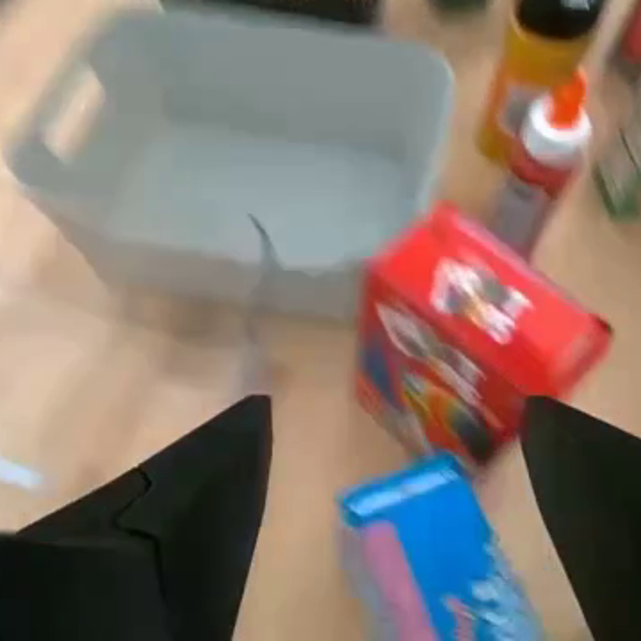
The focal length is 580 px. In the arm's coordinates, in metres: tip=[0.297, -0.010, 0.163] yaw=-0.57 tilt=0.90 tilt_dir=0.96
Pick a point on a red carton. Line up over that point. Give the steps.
Red carton: pixel (479, 339)
Going straight down, the gripper lands at: (378, 491)
Offset right in the picture ≈ 0.033 m
Offset up in the picture ≈ 0.047 m
Picture right, in the arm's axes = (cos(yaw), sin(yaw)) = (cos(-0.57), sin(-0.57)) = (0.842, -0.540)
Picture up, in the arm's axes = (-sin(yaw), cos(yaw)) = (0.540, 0.842)
Move = offset right × picture right + offset up × picture up = 0.033 × (0.842, -0.540) + 0.047 × (0.540, 0.842) = (0.053, 0.022) m
Goal = tip + move = (0.297, -0.010) + (0.053, 0.022) = (0.350, 0.012) m
Length of the move = √(0.053² + 0.022²) = 0.057 m
Lined up before the move (within 0.02 m)? 0.057 ≥ 0.02, so no
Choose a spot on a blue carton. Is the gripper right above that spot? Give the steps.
Blue carton: pixel (428, 568)
Going straight down, the gripper lands at: (378, 491)
Offset right in the picture ≈ 0.012 m
Offset up in the picture ≈ -0.019 m
Picture right, in the arm's axes = (cos(yaw), sin(yaw)) = (cos(-0.57), sin(-0.57)) = (0.842, -0.540)
Picture up, in the arm's axes = (-sin(yaw), cos(yaw)) = (0.540, 0.842)
Move = offset right × picture right + offset up × picture up = 0.012 × (0.842, -0.540) + (-0.019) × (0.540, 0.842) = (0.000, -0.022) m
Goal = tip + move = (0.297, -0.010) + (0.000, -0.022) = (0.297, -0.032) m
Length of the move = √(0.000² + (-0.022)²) = 0.022 m
Lined up (within 0.02 m)? 0.022 ≥ 0.02, so no
